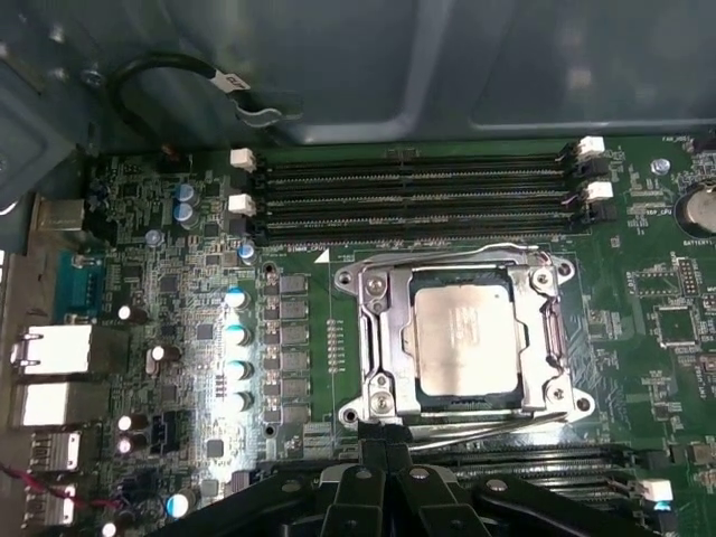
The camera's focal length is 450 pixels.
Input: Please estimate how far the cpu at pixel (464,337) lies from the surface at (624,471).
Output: 7.8 centimetres
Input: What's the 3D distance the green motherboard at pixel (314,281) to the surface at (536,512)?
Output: It comes to 12.1 centimetres.
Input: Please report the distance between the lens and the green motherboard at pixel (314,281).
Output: It's 19.2 centimetres away.
